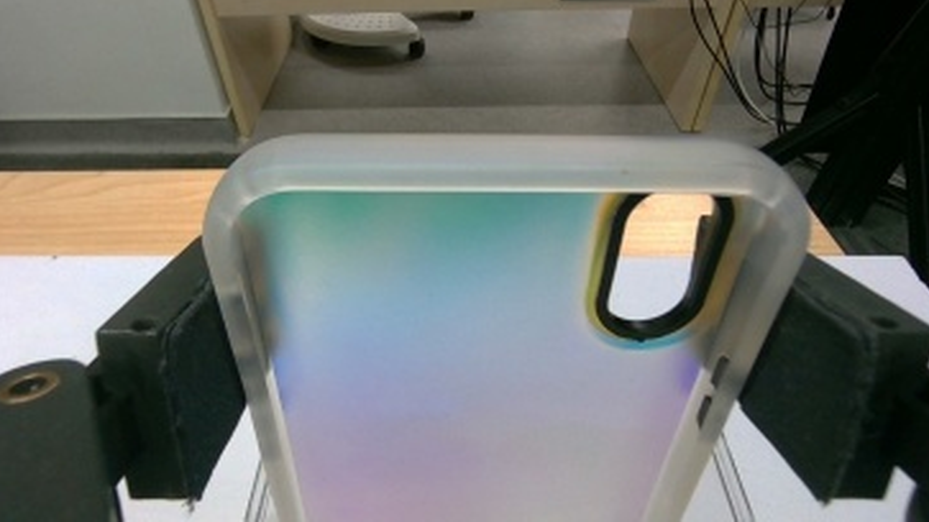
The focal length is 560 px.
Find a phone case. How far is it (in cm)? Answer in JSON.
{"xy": [464, 397], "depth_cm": 8.4}
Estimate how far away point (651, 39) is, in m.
1.654
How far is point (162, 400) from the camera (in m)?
0.062
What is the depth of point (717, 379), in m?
0.079
